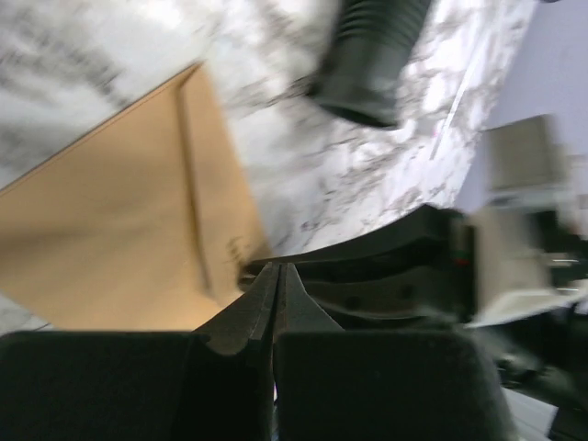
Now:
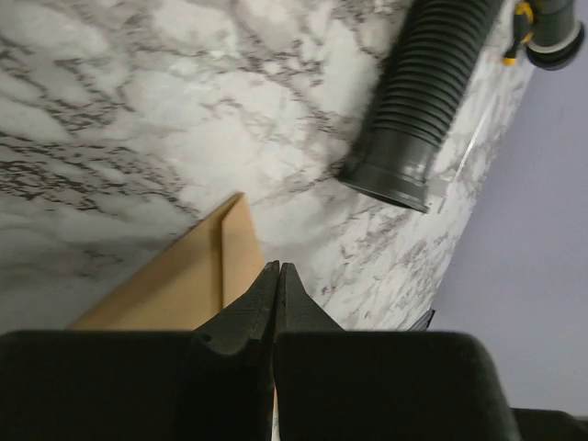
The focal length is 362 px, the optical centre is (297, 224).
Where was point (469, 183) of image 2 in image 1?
[465, 131]
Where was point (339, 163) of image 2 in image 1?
[307, 80]
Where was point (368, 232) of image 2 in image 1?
[350, 168]
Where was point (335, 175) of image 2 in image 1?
[304, 93]
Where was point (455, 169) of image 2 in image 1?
[446, 111]
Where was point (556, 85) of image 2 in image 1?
[559, 23]
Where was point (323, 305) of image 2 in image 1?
[306, 243]
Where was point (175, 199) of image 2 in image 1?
[109, 91]
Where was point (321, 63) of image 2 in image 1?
out of view
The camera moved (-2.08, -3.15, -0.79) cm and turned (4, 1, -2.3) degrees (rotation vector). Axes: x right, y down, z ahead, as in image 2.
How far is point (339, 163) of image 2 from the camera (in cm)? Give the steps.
In image 1: (307, 80)
Lens distortion: small
Corrected for the turn = (307, 80) rotated by (-4, -1, 2.3) degrees = (306, 109)
Parallax in y = 109 - 163 = -54 px
Pixels from centre = 109 - 224 = -115 px
Depth = (focal length · move down - pixels from centre · move ahead) / parallax = (362 · (-3.15) - (-115) · (-0.79)) / (-54) = (-1140.3 - 90.85) / (-54) = -1231.15 / (-54) = 22.8 cm
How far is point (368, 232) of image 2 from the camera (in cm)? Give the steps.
In image 1: (350, 168)
Lens distortion: small
Corrected for the turn = (350, 168) rotated by (-4, -1, 2.3) degrees = (345, 196)
Parallax in y = 196 - 232 = -36 px
Pixels from centre = 196 - 224 = -28 px
Depth = (focal length · move down - pixels from centre · move ahead) / parallax = (362 · (-3.15) - (-28) · (-0.79)) / (-36) = (-1140.3 - 22.12) / (-36) = -1162.42 / (-36) = 32.3 cm
